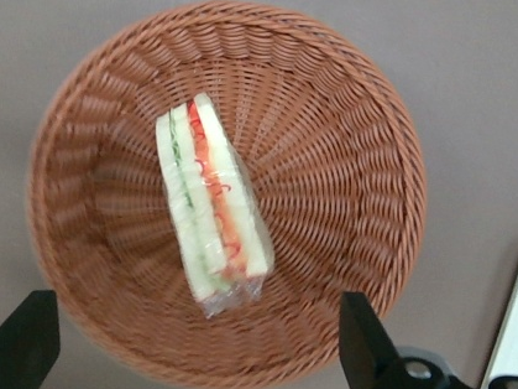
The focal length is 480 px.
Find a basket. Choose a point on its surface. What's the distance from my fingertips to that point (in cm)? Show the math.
Where the fingertips would meet: at (202, 299), depth ~ 16.3 cm
Basket: at (318, 125), depth ~ 38.5 cm
Forward = object depth - fingertip depth = 38.5 - 16.3 = 22.2 cm
Right of the fingertips ~ 7.6 cm
Down from the fingertips ~ -6.8 cm
Straight-line distance = sqrt(forward**2 + right**2 + down**2) = sqrt(22.2**2 + 7.6**2 + (-6.8)**2) = 24.4 cm
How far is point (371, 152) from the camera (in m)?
0.370
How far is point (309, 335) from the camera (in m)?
0.378
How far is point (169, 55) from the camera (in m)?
0.364
